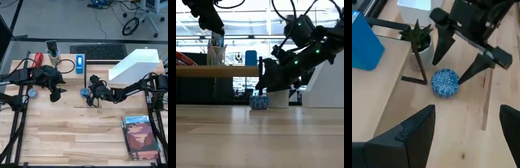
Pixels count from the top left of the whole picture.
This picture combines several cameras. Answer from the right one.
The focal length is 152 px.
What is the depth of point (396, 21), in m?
0.446
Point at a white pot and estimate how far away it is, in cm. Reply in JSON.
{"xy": [426, 55], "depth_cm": 33.5}
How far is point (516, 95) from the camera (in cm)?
36.2
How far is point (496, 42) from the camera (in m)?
0.426
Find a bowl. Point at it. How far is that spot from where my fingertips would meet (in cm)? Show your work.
Where the fingertips would meet: at (469, 112), depth ≈ 11.0 cm
Bowl: at (445, 83), depth ≈ 32.4 cm
Ahead = object depth - fingertip depth = 32.4 - 11.0 = 21.4 cm
Right of the fingertips ≈ -3.1 cm
Down from the fingertips ≈ -2.4 cm
Total distance = sqrt(ahead^2 + right^2 + down^2) = sqrt(21.4^2 + (-3.1)^2 + (-2.4)^2) = 21.8 cm
